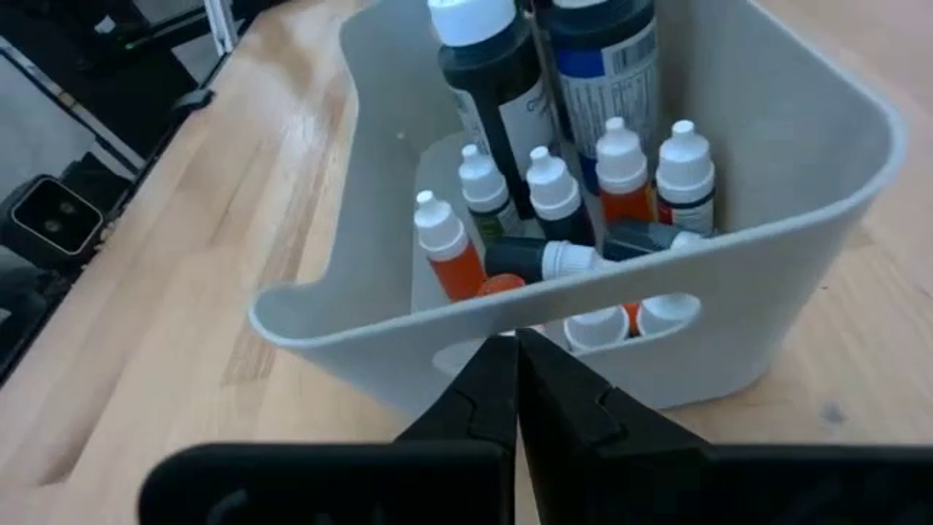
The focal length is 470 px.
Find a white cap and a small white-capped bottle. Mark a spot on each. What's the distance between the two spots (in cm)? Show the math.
White cap: at (461, 34), depth ≈ 15.6 cm
Small white-capped bottle: at (685, 177), depth ≈ 15.1 cm
Offset across the image ≈ 8.7 cm
Depth offset = 15.6 - 15.1 = 0.5 cm
Total distance = √(offset across the image² + depth offset²) = √(8.7² + 0.5²) = 8.7 cm
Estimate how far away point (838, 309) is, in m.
0.146
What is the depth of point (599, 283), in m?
0.089
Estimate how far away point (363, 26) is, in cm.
22.5
